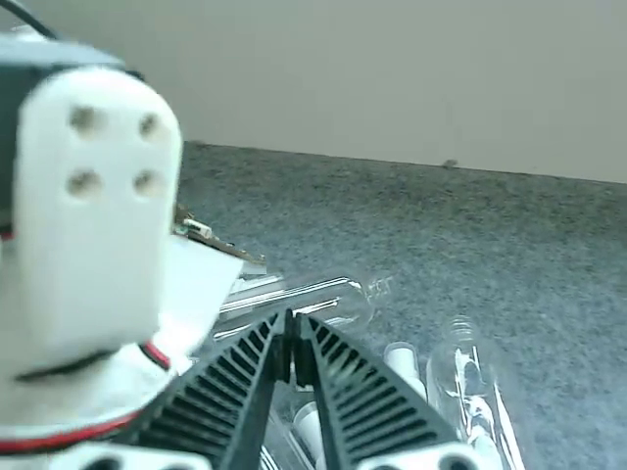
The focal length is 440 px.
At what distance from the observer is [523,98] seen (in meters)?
0.39

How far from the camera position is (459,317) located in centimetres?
27.6

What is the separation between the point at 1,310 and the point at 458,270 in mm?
274

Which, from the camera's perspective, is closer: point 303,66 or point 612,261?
point 612,261

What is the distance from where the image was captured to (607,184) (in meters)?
0.40

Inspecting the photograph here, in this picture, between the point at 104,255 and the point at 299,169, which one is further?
the point at 299,169

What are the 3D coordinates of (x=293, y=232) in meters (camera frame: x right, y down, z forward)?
(-0.025, -0.002, 0.350)

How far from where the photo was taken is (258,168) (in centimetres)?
43.7

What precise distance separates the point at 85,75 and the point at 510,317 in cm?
26.7

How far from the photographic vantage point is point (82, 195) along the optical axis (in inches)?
3.00

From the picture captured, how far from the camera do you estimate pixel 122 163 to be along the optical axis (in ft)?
0.25

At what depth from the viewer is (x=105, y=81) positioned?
72mm

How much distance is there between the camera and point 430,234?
345 millimetres

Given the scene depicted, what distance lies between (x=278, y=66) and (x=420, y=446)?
15.89 inches

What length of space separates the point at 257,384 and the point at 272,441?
0.13 m

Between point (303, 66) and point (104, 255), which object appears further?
point (303, 66)

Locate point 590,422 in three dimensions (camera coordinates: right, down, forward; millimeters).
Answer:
(131, 92, 218)

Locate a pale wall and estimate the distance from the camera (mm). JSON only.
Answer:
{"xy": [392, 69], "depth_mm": 400}
